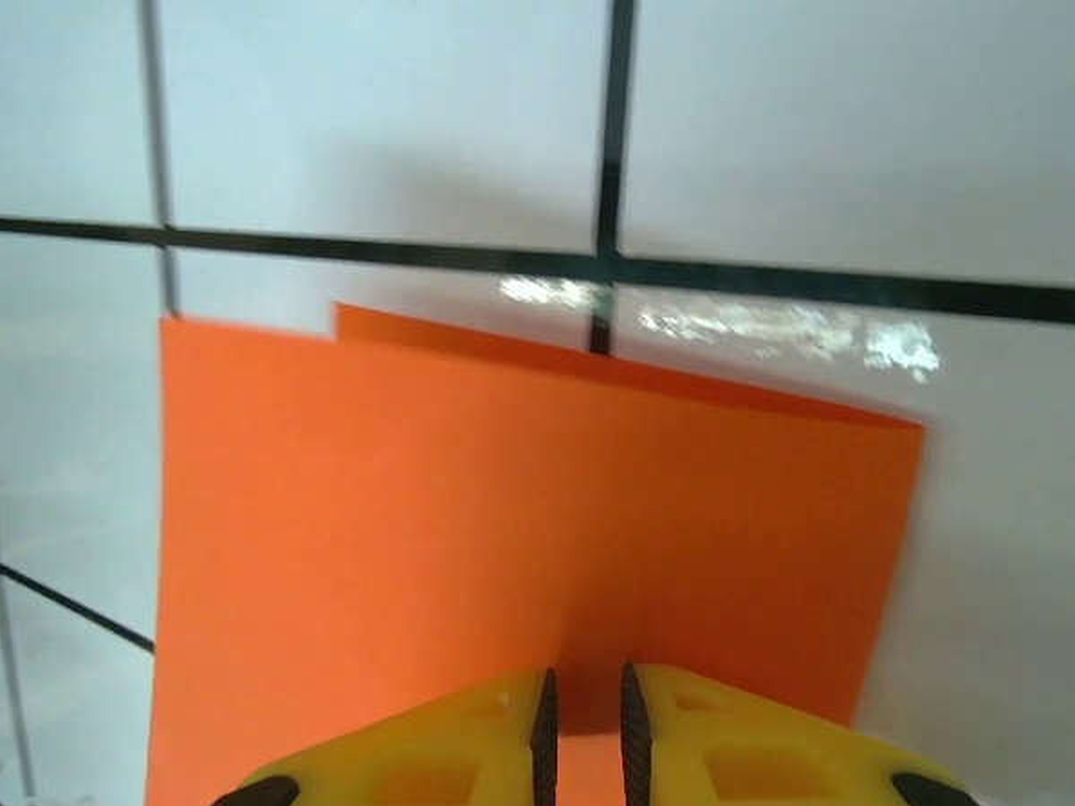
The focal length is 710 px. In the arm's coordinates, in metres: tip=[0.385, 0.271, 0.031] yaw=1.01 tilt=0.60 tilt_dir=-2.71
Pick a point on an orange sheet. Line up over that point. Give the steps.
Orange sheet: at (542, 545)
Going straight down, the gripper lands at: (606, 688)
Error right in the picture ≈ -0.008 m
Error up in the picture ≈ 0.020 m
Picture right, in the arm's axes = (cos(yaw), sin(yaw)) = (cos(1.01), sin(1.01)) = (0.532, 0.847)
Picture up, in the arm's axes = (-sin(yaw), cos(yaw)) = (-0.847, 0.532)
Move = error right · picture right + error up · picture up = -0.008 · (0.532, 0.847) + 0.020 · (-0.847, 0.532) = (-0.021, 0.004) m
Target = tip + move = (0.385, 0.271) + (-0.021, 0.004) = (0.364, 0.275) m
Distance to move = √((-0.021)² + 0.004²) = 0.021 m
Lined up before the move (within 0.02 m)? 0.021 ≥ 0.02, so no
